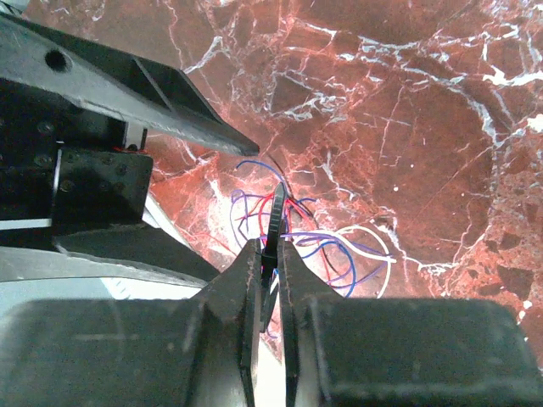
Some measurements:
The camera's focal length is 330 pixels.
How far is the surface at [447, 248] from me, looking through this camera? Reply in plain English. From the lens, the surface at [447, 248] is about 29cm away.
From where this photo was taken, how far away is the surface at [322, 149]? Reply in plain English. The z-distance from the camera to the surface at [322, 149] is 33cm.
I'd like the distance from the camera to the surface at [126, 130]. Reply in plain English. The picture puts the surface at [126, 130] at a depth of 18cm.
